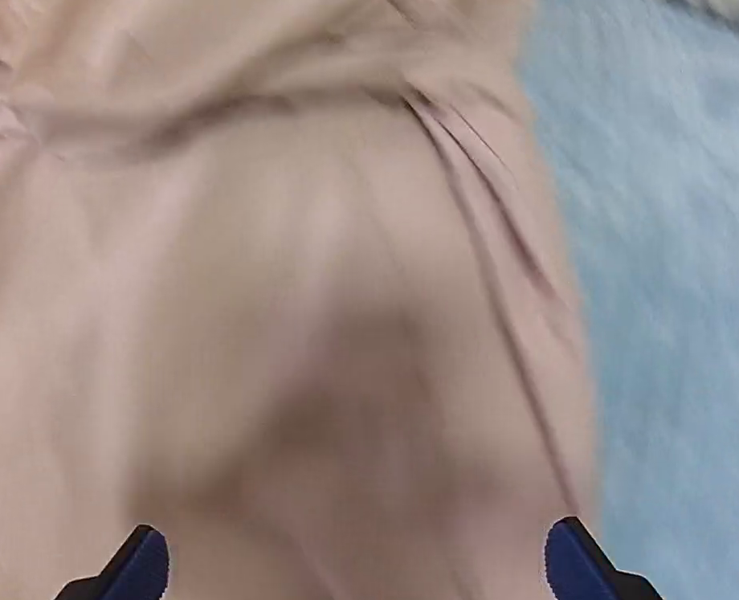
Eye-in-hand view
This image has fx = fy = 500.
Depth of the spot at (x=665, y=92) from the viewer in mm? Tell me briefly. Maybe 205 mm.
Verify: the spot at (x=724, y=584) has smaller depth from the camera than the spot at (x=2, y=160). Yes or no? Yes.
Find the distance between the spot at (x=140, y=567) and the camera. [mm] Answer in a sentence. It's 84 mm away.
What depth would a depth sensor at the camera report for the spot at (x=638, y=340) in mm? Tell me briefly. Around 169 mm.
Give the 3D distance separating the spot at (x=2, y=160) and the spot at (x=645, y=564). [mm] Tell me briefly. Roughly 314 mm.
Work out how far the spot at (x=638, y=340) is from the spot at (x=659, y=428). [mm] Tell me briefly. Approximately 34 mm.
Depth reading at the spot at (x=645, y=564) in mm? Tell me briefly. Around 145 mm.
